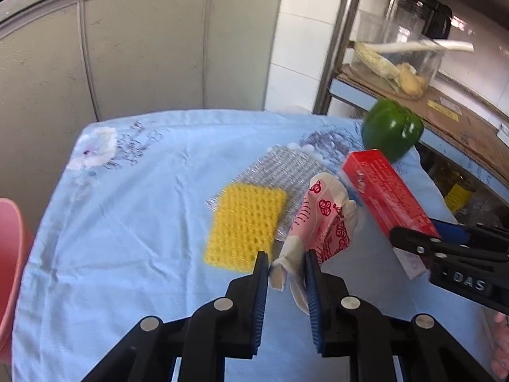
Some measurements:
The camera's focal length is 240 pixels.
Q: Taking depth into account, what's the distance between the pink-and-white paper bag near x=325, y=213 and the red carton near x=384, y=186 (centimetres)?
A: 9.9 cm
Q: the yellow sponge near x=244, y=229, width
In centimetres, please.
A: 5.5 cm
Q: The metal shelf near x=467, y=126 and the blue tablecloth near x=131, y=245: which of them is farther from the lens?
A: the metal shelf
